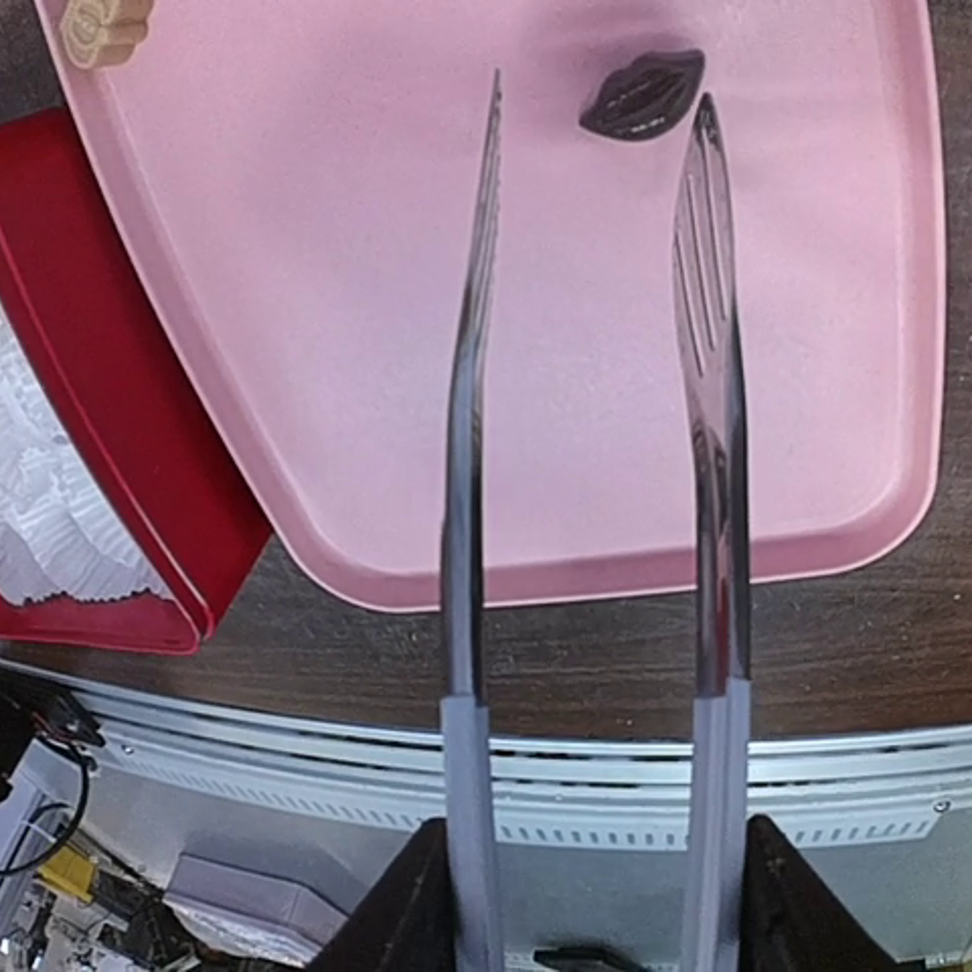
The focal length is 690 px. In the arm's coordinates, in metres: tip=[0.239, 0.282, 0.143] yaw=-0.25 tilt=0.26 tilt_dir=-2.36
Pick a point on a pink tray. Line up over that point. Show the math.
Pink tray: pixel (282, 146)
Spot straight below the gripper: (652, 402)
Offset right in the image: about -0.100 m
Offset up in the image: about 0.079 m
Image right, in the arm's axes = (cos(yaw), sin(yaw)) = (cos(-0.25), sin(-0.25)) = (0.969, -0.247)
Image up, in the arm's axes = (-sin(yaw), cos(yaw)) = (0.247, 0.969)
Move = offset right * image right + offset up * image up = -0.100 * (0.969, -0.247) + 0.079 * (0.247, 0.969) = (-0.077, 0.101) m
Target = tip + move = (0.239, 0.282) + (-0.077, 0.101) = (0.162, 0.383) m
Distance to move = sqrt((-0.077)^2 + 0.101^2) = 0.127 m
Lined up to begin with (within 0.02 m)? 0.127 >= 0.02, so no
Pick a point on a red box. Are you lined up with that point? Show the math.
Red box: pixel (65, 284)
Spot straight below the gripper: (652, 402)
Offset right in the image: about -0.160 m
Offset up in the image: about 0.057 m
Image right, in the arm's axes = (cos(yaw), sin(yaw)) = (cos(-0.25), sin(-0.25)) = (0.969, -0.247)
Image up, in the arm's axes = (-sin(yaw), cos(yaw)) = (0.247, 0.969)
Move = offset right * image right + offset up * image up = -0.160 * (0.969, -0.247) + 0.057 * (0.247, 0.969) = (-0.141, 0.095) m
Target = tip + move = (0.239, 0.282) + (-0.141, 0.095) = (0.098, 0.377) m
Distance to move = sqrt((-0.141)^2 + 0.095^2) = 0.170 m
Lined up (within 0.02 m)? 0.170 >= 0.02, so no
